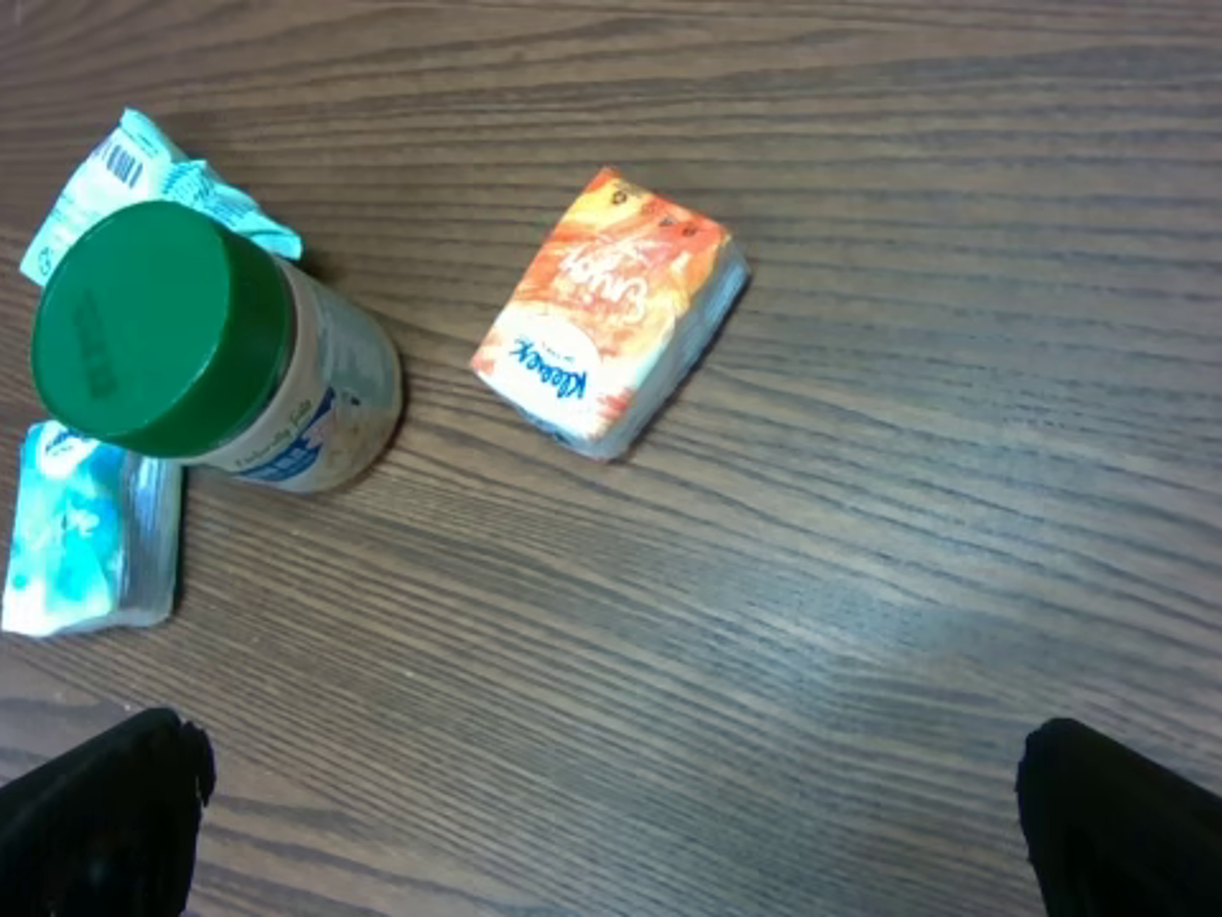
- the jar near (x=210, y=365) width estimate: 5.9 cm.
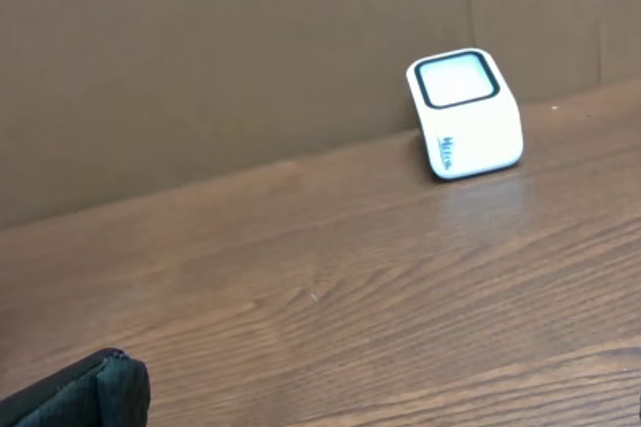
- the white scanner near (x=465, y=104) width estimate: 8.8 cm.
